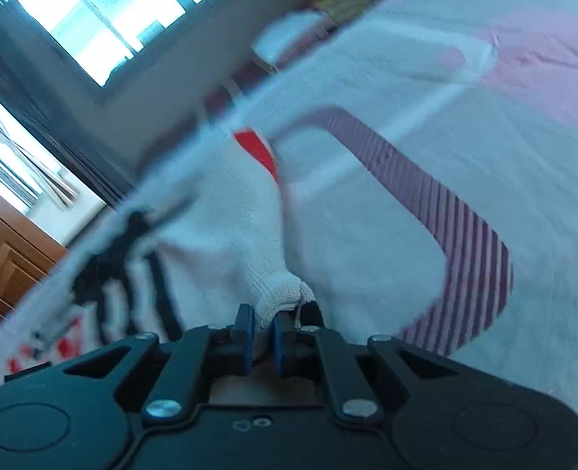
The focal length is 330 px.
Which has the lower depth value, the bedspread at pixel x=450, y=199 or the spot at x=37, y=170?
The bedspread at pixel x=450, y=199
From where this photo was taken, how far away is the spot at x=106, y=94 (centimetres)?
Roughly 155.2 cm
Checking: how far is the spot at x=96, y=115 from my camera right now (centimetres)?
Roughly 159.0 cm
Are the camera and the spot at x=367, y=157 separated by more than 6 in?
Yes
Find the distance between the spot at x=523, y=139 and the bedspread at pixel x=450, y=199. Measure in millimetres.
Roughly 61 mm
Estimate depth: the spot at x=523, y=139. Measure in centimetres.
Roughly 14.7 cm
